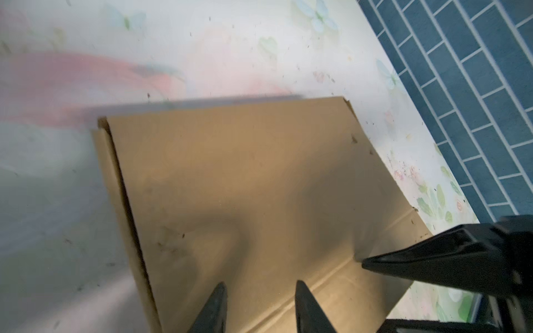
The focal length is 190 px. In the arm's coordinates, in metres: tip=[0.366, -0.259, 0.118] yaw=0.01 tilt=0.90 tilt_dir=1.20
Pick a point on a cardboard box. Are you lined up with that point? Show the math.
Cardboard box: at (256, 196)
Going straight down, the gripper lands at: (233, 281)
Error right in the picture: about 0.017 m
Error up in the picture: about 0.058 m
Picture right, in the arm's axes = (cos(yaw), sin(yaw)) = (cos(0.01), sin(0.01)) = (1.000, 0.010)
Picture up, in the arm's axes = (-sin(yaw), cos(yaw)) = (-0.010, 1.000)
Move = error right * picture right + error up * picture up = 0.017 * (1.000, 0.010) + 0.058 * (-0.010, 1.000) = (0.016, 0.058) m
Goal = tip + move = (0.366, -0.259) + (0.016, 0.058) = (0.382, -0.201) m
Length of the move = sqrt(0.016^2 + 0.058^2) = 0.060 m
Lined up (within 0.02 m)? 0.060 >= 0.02, so no
